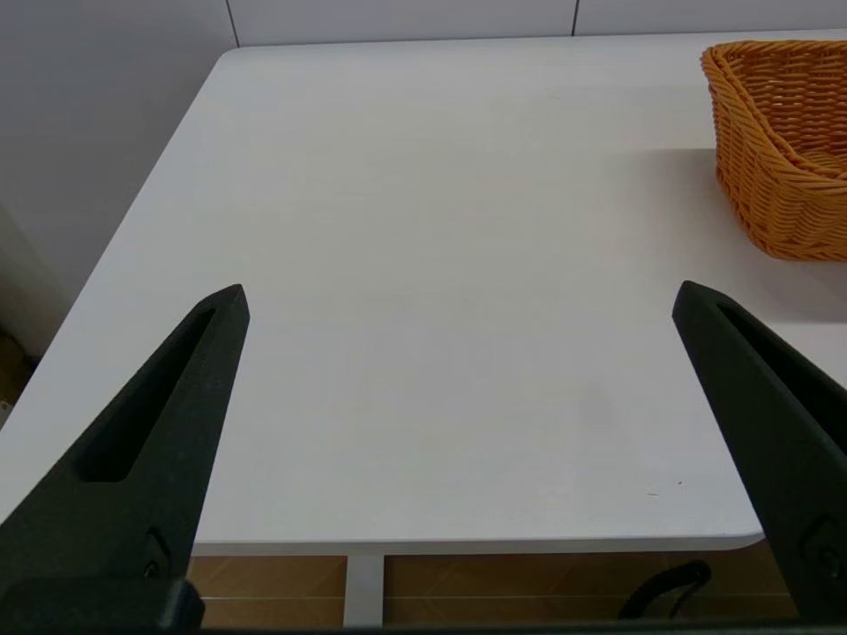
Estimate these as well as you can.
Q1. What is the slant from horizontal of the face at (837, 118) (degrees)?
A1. 79

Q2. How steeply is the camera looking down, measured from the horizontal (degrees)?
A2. 47

